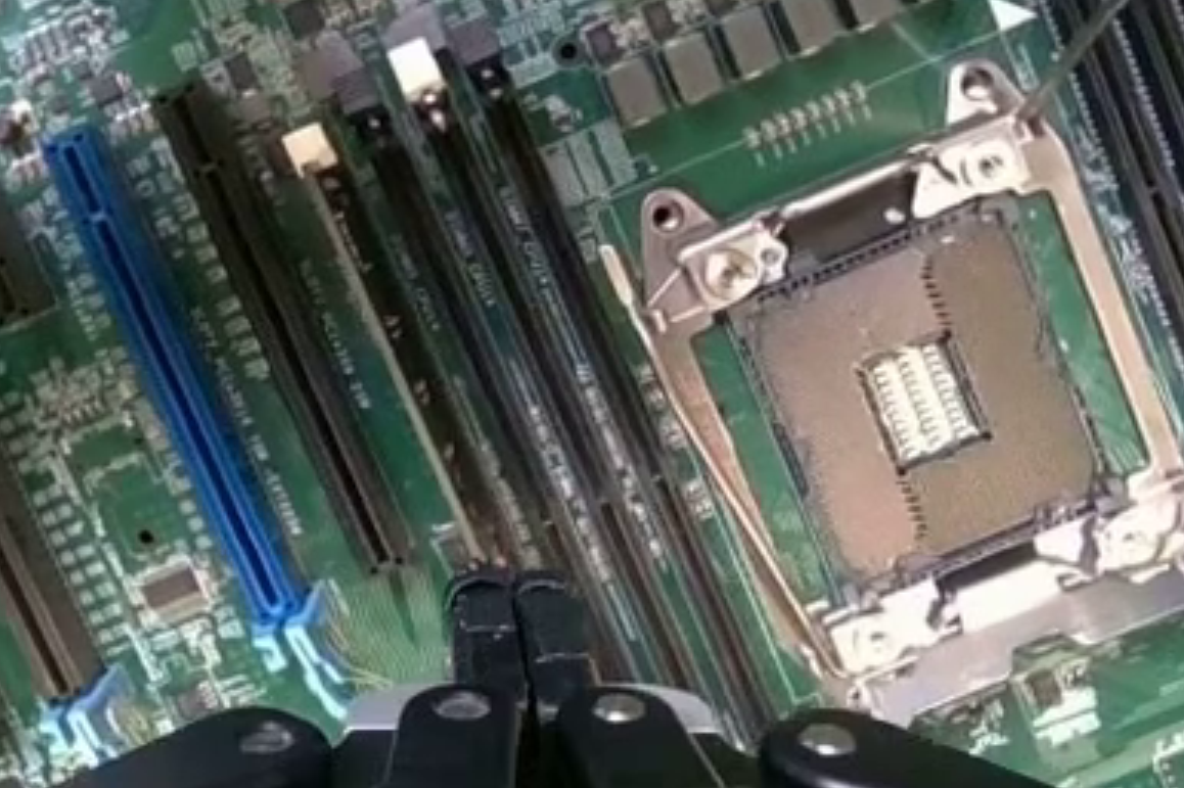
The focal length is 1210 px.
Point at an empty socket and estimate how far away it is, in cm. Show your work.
Location: (924, 409)
Edges: (866, 255), (979, 547)
Size in pixels = √((979 − 866)² + (547 − 255)²) = 313 px
Real size ≈ 5.5 cm
Distance from the camera = focal length × real size ÷ size in pixels = 1210 × 5.5 ÷ 313 = 21.3 cm
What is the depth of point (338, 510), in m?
0.206
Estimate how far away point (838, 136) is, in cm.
20.6
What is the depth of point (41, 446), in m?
0.217
